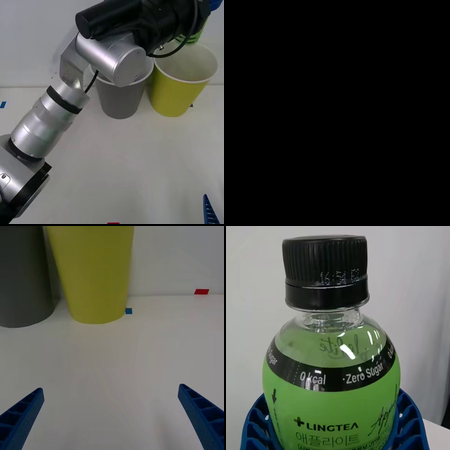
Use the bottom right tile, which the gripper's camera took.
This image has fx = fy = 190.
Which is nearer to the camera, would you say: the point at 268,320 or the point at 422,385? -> the point at 268,320
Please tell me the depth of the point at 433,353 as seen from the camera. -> 0.833m
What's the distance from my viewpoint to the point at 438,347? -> 0.869m
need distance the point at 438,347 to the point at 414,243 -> 0.511m
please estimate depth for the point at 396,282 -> 0.523m
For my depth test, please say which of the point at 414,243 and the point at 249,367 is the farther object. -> the point at 414,243
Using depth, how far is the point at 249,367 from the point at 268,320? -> 0.075m
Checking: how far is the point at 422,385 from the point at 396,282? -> 0.489m
